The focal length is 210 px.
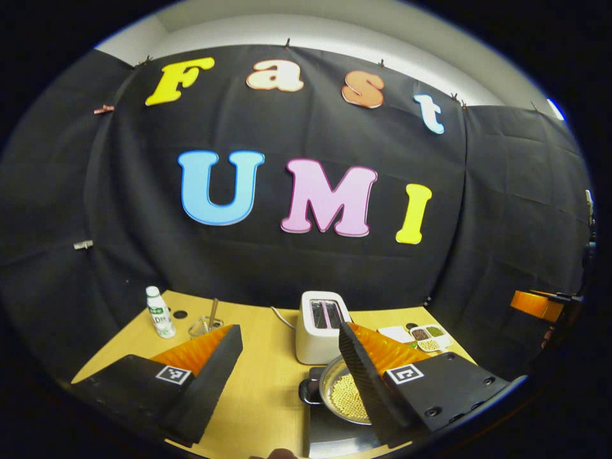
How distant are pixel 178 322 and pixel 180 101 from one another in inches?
39.29

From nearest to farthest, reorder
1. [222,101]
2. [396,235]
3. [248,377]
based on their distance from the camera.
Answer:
[248,377] → [222,101] → [396,235]

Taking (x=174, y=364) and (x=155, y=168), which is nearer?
(x=174, y=364)

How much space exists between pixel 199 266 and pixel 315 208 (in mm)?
543

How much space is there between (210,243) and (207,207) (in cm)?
16.4

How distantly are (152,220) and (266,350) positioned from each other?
70.8 cm

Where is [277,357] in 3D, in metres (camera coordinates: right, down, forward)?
(-0.074, 0.420, 0.475)

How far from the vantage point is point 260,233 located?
76.6 centimetres

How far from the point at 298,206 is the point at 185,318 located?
632 millimetres

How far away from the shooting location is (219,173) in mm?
691

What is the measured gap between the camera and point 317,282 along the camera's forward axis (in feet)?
2.76

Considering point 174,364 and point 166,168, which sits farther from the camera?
point 166,168

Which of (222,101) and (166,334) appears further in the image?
(222,101)

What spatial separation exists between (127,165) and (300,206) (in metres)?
0.79

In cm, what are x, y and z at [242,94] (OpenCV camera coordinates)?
(-24.1, -62.4, 62.1)

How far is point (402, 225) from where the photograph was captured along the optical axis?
845 mm

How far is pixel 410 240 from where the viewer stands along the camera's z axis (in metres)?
0.87

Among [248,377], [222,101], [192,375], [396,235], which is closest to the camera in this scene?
[192,375]

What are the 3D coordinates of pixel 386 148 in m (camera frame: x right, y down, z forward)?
(0.346, -0.388, 0.761)

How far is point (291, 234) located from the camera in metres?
0.79

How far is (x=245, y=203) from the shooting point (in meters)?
0.73

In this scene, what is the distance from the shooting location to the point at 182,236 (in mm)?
711

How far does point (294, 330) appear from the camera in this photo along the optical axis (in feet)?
2.04
